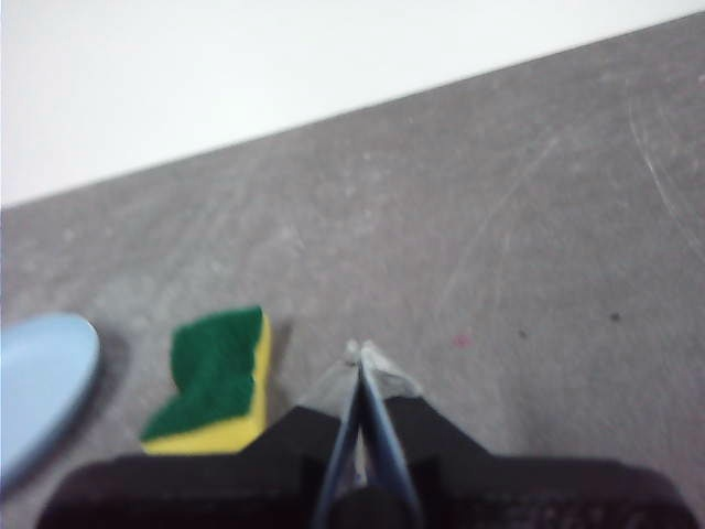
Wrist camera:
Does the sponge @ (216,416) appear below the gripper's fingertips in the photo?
yes
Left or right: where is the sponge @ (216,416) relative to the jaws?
left
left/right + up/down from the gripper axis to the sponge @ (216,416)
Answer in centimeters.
left: 7.9 and down: 10.6
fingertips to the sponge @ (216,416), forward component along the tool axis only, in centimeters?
11.0
